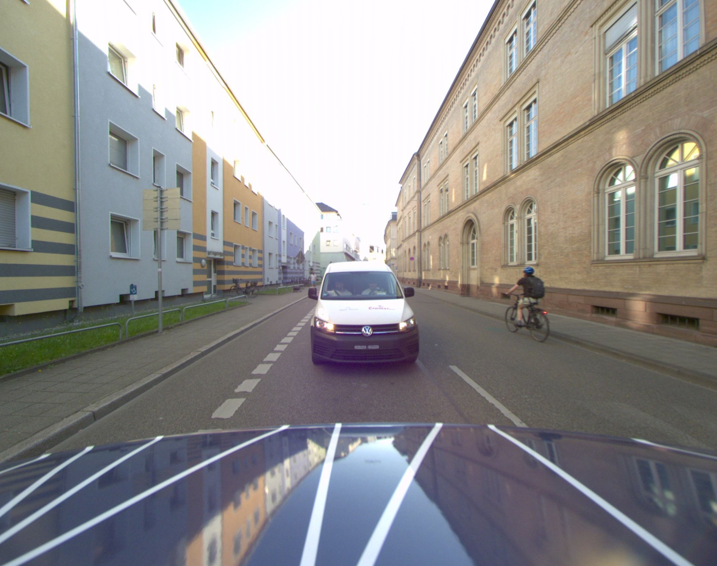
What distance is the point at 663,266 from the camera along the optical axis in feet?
23.6

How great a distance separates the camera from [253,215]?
22073 mm

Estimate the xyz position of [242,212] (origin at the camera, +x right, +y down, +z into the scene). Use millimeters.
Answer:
(-7703, -4656, 19050)

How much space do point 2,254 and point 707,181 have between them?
1468 cm

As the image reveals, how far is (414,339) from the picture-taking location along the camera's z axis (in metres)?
4.70

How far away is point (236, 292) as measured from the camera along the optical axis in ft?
53.6

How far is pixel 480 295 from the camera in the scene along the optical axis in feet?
55.7

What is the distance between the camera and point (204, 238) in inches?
553

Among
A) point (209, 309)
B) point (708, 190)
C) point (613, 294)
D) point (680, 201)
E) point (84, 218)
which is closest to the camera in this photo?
point (708, 190)

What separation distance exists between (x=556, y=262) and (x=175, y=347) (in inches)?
471

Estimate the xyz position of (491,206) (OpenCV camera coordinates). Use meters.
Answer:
(6.74, -3.94, 15.73)

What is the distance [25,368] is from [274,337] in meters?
4.48

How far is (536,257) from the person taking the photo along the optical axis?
12373mm

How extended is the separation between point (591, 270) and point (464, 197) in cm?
1146

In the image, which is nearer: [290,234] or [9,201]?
[9,201]

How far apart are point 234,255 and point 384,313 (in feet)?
50.3

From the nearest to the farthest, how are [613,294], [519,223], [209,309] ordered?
[613,294], [209,309], [519,223]

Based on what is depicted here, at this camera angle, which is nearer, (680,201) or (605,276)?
(680,201)

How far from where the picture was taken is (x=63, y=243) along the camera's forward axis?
6999 mm

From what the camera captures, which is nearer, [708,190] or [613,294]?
[708,190]

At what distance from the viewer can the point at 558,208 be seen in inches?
420

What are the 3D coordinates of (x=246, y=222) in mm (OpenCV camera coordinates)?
(-7880, -4267, 20215)

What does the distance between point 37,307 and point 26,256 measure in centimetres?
119
